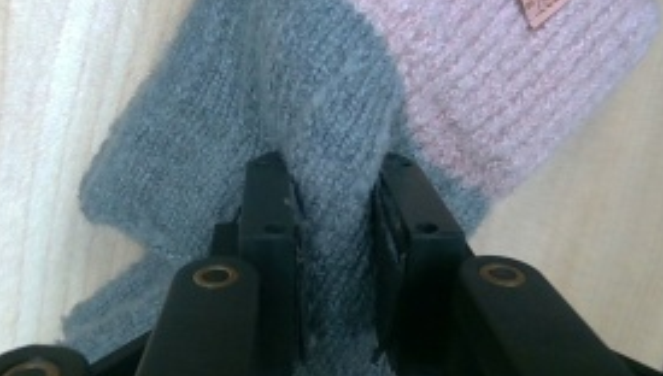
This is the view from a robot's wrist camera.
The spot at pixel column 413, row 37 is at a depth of 9.4 centimeters.
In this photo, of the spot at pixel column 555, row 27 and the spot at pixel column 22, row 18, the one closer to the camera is the spot at pixel column 555, row 27.
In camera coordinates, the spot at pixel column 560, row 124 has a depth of 10.3 centimeters.
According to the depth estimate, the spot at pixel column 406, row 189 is 8.9 centimeters from the camera.
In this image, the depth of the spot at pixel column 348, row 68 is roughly 9.1 centimeters.
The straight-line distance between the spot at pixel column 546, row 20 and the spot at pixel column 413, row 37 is 2.4 centimeters.
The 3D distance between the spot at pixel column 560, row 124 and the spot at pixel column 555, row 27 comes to 1.8 centimeters.
